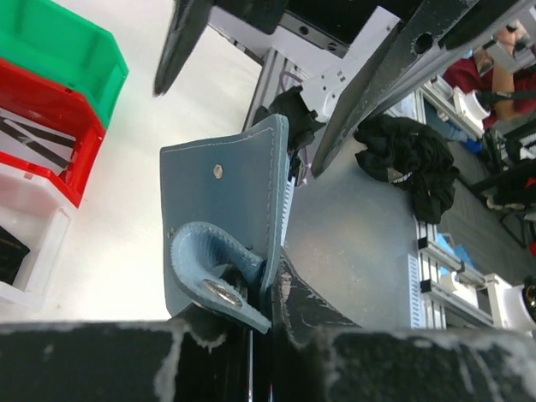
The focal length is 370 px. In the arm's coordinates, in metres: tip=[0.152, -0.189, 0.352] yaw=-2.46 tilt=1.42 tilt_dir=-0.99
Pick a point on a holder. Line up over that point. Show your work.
Holder: at (226, 192)
Where the gripper would land: (93, 354)
Error right in the picture ≈ -0.026 m (as if seen from straight overhead; perspective puts the point's pixel right of the landing spot)
Error up in the picture ≈ 0.009 m
Picture right, in the arm's axes = (cos(yaw), sin(yaw)) = (cos(-2.46), sin(-2.46)) = (-0.777, -0.630)
Picture up, in the arm's axes = (-sin(yaw), cos(yaw)) = (0.630, -0.777)
Move = error right × picture right + error up × picture up = -0.026 × (-0.777, -0.630) + 0.009 × (0.630, -0.777) = (0.026, 0.009) m
Target = tip + move = (0.152, -0.189) + (0.026, 0.009) = (0.178, -0.180) m
Length of the move = √(0.026² + 0.009²) = 0.028 m
Lined up before moving (within 0.02 m)? 0.028 ≥ 0.02, so no
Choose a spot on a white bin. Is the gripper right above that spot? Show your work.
White bin: at (49, 244)
Where the gripper would land: (93, 354)
Error right in the picture ≈ -0.071 m
Error up in the picture ≈ 0.099 m
Picture right, in the arm's axes = (cos(yaw), sin(yaw)) = (cos(-2.46), sin(-2.46)) = (-0.777, -0.630)
Picture up, in the arm's axes = (-sin(yaw), cos(yaw)) = (0.630, -0.777)
Move = error right × picture right + error up × picture up = -0.071 × (-0.777, -0.630) + 0.099 × (0.630, -0.777) = (0.118, -0.032) m
Target = tip + move = (0.152, -0.189) + (0.118, -0.032) = (0.270, -0.221) m
Length of the move = √(0.118² + (-0.032)²) = 0.122 m
Lined up (within 0.02 m)? 0.122 ≥ 0.02, so no
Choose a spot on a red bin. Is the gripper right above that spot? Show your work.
Red bin: at (16, 138)
Where the gripper would land: (93, 354)
Error right in the picture ≈ -0.138 m
Error up in the picture ≈ 0.234 m
Picture right, in the arm's axes = (cos(yaw), sin(yaw)) = (cos(-2.46), sin(-2.46)) = (-0.777, -0.630)
Picture up, in the arm's axes = (-sin(yaw), cos(yaw)) = (0.630, -0.777)
Move = error right × picture right + error up × picture up = -0.138 × (-0.777, -0.630) + 0.234 × (0.630, -0.777) = (0.255, -0.095) m
Target = tip + move = (0.152, -0.189) + (0.255, -0.095) = (0.407, -0.284) m
Length of the move = √(0.255² + (-0.095)²) = 0.272 m
Lined up (within 0.02 m)? 0.272 ≥ 0.02, so no
